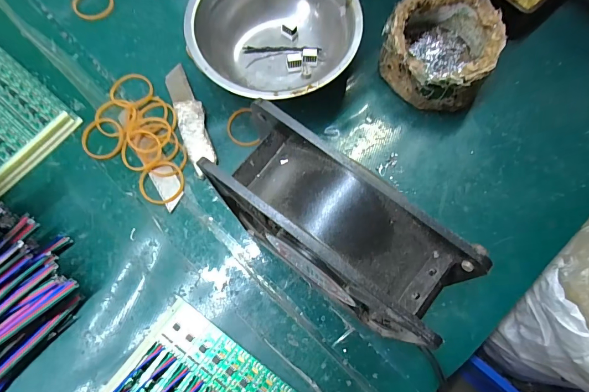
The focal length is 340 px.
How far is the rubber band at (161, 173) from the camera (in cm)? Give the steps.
Edge pixels: (167, 160), (167, 208)
Real size ≈ 3.6 cm
Size in pixels = 208 - 160 = 48 px
Distance = focal length · real size / size in pixels = 340 · 3.6 / 48 = 25.5 cm
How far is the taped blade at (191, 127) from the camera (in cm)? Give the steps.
Edge pixels: (171, 70), (201, 176)
Real size ≈ 8.9 cm
Size in pixels = √((201 - 171)² + (176 - 70)²) = 110 px
Distance = focal length · real size / size in pixels = 340 · 8.9 / 110 = 27.5 cm
